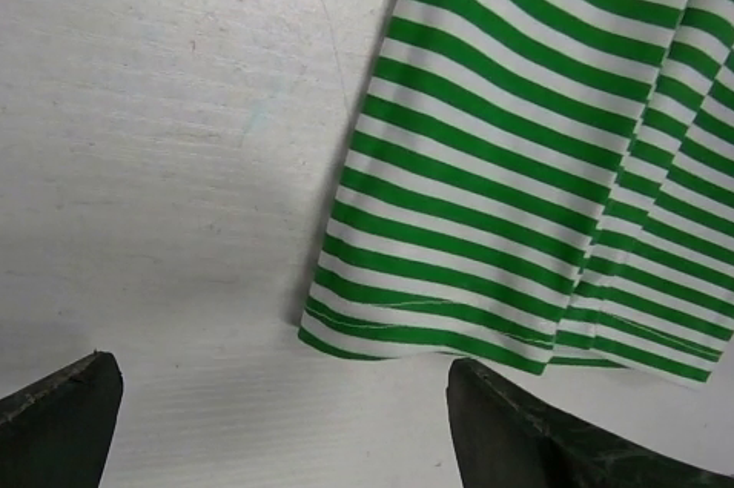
**Euclidean distance, fingertips → the striped cloth seen at column 570, row 189?
(A) 103 millimeters (B) 63 millimeters (C) 38 millimeters (D) 23 millimeters**
(A) 103 millimeters

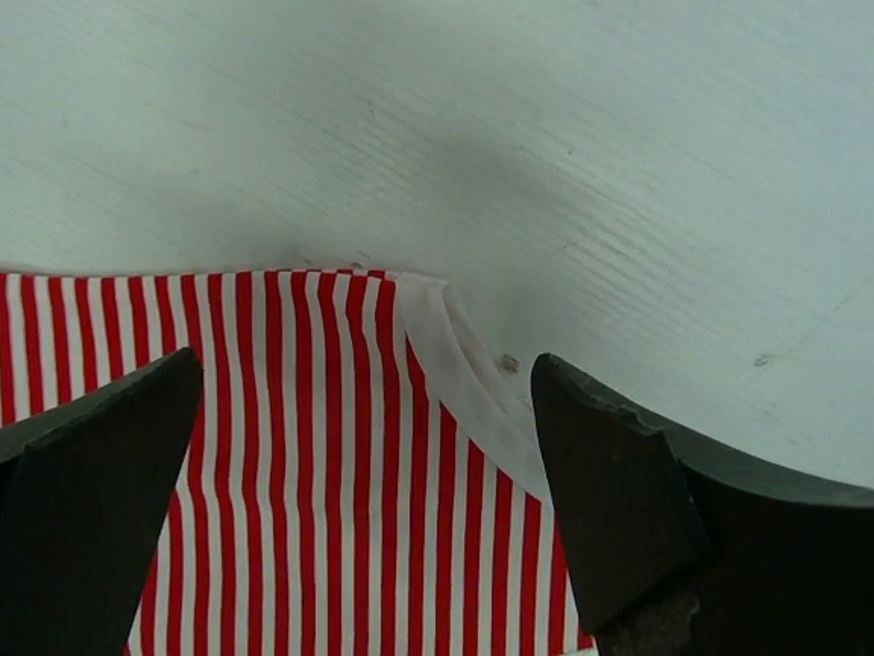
**Euclidean distance, fingertips → the striped cloth seen at column 346, row 518?
(A) 109 millimeters (B) 72 millimeters (C) 48 millimeters**
(B) 72 millimeters

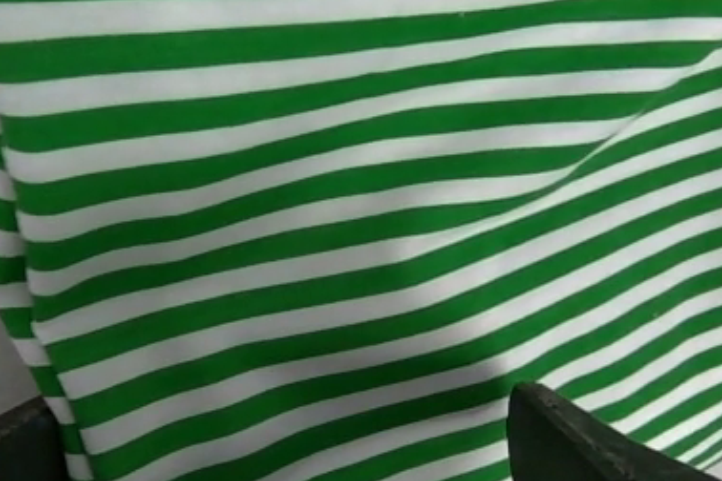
**Euclidean distance, fingertips → the striped cloth seen at column 369, row 140?
(A) 52 millimeters (B) 24 millimeters**
(A) 52 millimeters

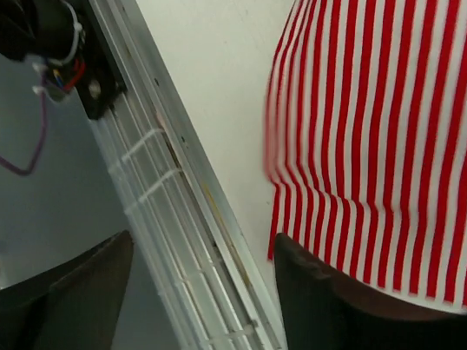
**Euclidean distance, fingertips → the striped cloth seen at column 378, row 130?
(A) 147 millimeters (B) 266 millimeters**
(A) 147 millimeters

